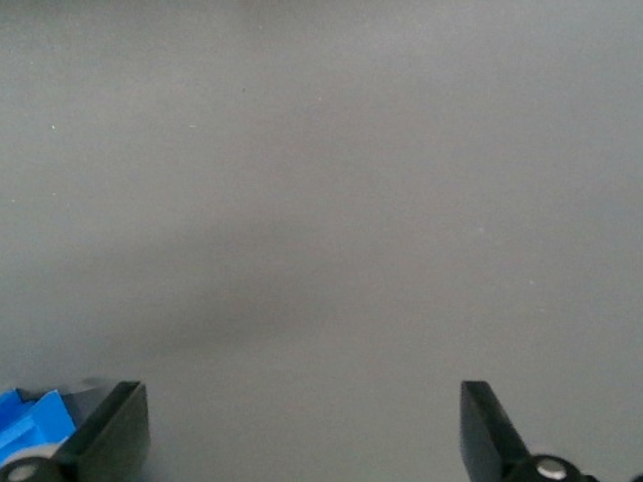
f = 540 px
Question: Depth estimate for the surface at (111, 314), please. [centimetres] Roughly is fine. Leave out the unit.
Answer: 60

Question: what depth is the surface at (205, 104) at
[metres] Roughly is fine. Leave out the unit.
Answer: 0.53

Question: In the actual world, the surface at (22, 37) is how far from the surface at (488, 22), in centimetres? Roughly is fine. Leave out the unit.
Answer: 45

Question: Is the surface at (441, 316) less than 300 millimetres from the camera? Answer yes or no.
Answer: No

